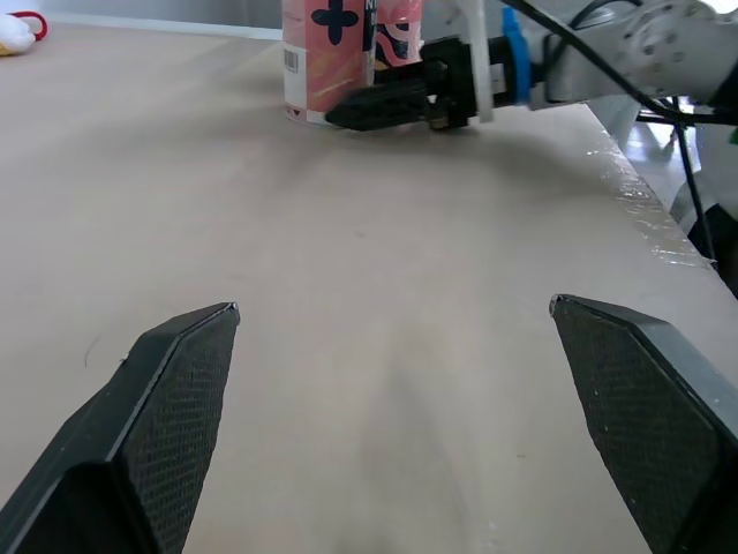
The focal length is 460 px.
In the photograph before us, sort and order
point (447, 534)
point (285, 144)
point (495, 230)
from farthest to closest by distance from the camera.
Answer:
point (285, 144), point (495, 230), point (447, 534)

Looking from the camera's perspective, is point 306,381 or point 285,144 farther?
point 285,144

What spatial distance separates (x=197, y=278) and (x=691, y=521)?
0.603 feet

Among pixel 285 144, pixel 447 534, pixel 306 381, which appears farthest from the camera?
pixel 285 144

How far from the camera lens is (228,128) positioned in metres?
0.35

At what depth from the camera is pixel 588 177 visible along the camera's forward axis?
295 millimetres

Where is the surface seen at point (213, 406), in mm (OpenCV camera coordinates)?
(-31, 25, 88)

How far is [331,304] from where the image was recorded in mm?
185

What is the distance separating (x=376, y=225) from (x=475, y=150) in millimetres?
133

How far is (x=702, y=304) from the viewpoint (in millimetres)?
193

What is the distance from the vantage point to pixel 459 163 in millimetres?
309

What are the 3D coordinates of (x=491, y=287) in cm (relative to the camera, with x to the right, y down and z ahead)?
(5.2, 0.4, 19.6)

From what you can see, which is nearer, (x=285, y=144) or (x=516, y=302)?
(x=516, y=302)

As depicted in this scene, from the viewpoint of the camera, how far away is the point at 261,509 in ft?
0.38

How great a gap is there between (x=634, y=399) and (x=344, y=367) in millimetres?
101

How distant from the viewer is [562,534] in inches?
4.39

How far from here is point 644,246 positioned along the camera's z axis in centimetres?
22.9

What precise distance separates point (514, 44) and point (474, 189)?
0.357ft

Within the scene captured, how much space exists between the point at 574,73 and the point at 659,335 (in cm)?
27.8

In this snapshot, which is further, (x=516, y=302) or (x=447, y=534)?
(x=516, y=302)

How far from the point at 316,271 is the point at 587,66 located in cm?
22.7

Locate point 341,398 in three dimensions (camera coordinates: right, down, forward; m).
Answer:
(-0.009, 0.039, 0.147)

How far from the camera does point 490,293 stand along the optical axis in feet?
0.63
